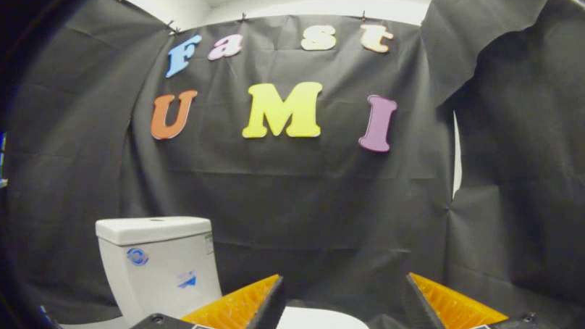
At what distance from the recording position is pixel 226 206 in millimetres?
1162

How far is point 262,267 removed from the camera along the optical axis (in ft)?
3.613

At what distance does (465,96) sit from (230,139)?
1119 millimetres

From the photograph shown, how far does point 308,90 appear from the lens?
112.0cm

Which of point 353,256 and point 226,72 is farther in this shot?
point 226,72

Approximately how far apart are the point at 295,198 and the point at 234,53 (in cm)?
104.0

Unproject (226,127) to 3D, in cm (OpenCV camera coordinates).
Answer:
(-35.7, -22.3, 118.9)

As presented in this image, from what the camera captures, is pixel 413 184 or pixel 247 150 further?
pixel 247 150

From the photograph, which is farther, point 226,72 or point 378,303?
point 226,72

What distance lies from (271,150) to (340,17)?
3.543ft

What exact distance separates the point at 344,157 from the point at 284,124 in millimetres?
341

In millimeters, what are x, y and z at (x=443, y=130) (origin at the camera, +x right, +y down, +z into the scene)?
(660, -197, 879)

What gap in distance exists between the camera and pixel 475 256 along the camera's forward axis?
1.876ft

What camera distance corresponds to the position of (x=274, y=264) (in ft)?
3.587

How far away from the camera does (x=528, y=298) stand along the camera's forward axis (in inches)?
10.44

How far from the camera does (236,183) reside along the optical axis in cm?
116.3

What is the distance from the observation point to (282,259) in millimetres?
1091
